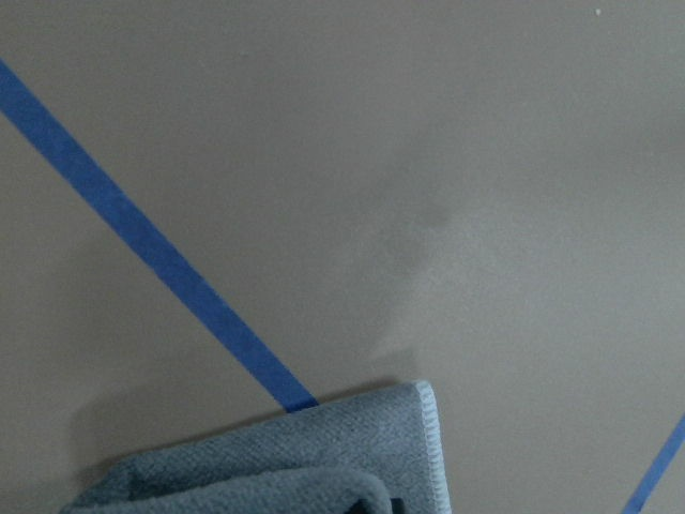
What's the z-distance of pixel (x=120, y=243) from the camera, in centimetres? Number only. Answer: 16.0
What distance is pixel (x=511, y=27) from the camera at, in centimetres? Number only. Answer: 21.7
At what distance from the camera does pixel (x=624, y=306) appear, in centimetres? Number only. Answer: 24.1
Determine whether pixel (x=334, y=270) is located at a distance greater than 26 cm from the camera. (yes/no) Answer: no
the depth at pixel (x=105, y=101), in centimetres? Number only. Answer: 15.9
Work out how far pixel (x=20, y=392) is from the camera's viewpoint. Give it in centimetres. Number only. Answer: 15.0
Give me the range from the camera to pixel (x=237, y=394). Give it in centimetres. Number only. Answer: 17.4
